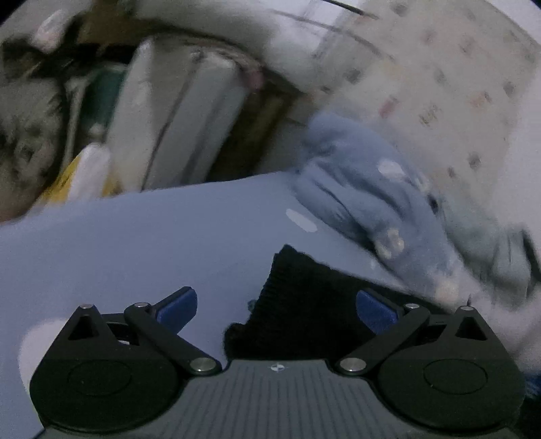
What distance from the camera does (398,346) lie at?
6.5 cm

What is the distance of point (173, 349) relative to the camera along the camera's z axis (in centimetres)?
6.4

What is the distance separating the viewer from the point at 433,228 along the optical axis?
2.025 feet

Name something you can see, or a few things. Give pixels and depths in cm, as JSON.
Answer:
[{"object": "light blue garment", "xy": [365, 199], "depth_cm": 67.7}]

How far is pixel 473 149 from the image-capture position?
0.910 m

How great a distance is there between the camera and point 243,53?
0.685 m

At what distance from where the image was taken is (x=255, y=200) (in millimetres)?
583

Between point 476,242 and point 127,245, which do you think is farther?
point 476,242

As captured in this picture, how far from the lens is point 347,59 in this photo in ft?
3.376

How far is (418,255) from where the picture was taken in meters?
0.607

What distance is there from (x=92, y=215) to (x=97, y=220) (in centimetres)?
1.1

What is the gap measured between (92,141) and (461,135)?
1.644m

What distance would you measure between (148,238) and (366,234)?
55.2 cm

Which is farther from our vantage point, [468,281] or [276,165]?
[276,165]

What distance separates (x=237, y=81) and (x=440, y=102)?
0.954 meters

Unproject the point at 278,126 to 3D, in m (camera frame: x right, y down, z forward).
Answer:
(-0.002, -0.480, 1.111)

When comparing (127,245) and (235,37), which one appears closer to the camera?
(127,245)

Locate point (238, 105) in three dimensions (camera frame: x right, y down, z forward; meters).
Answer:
(-0.142, -0.430, 0.800)
